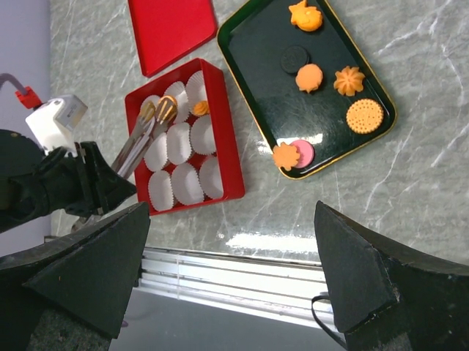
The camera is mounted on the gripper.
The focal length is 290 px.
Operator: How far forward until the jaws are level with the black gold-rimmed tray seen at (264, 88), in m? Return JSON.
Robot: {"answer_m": 0.345}
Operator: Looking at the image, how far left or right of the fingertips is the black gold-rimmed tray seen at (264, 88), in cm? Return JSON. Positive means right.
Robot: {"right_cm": 4.4}
